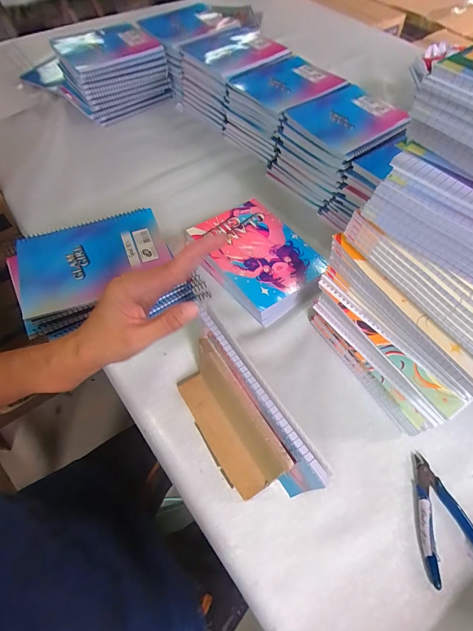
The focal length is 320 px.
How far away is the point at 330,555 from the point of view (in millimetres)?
346

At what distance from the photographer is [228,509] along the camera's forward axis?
36.2 cm

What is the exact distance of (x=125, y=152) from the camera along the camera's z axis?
2.520 feet

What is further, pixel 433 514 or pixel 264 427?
pixel 433 514

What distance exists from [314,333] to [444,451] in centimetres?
21.9

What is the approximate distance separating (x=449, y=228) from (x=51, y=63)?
103.6 cm

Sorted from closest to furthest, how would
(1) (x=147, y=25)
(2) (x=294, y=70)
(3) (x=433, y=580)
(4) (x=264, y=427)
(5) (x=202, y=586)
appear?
(4) (x=264, y=427)
(3) (x=433, y=580)
(5) (x=202, y=586)
(2) (x=294, y=70)
(1) (x=147, y=25)

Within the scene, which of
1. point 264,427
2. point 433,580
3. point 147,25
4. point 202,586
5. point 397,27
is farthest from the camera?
point 397,27

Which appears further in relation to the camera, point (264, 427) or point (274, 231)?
point (274, 231)

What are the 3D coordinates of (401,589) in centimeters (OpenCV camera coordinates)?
(17.1, 28.4, 33.4)

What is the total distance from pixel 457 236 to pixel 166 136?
2.356 ft

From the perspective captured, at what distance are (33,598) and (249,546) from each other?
20.5 centimetres

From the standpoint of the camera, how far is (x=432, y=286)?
27.6 centimetres

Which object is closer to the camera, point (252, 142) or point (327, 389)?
point (327, 389)

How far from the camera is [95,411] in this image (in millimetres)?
1252

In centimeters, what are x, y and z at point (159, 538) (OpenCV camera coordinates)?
(-11.5, 33.4, 48.2)

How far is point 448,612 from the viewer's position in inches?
12.83

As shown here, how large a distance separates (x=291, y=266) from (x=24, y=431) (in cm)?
125.2

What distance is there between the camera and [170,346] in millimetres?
467

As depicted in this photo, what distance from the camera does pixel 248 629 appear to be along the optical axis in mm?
906

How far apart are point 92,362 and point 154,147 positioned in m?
0.653

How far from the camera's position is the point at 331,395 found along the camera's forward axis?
17.40 inches

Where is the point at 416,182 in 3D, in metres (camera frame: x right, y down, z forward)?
(0.136, -0.100, 0.243)
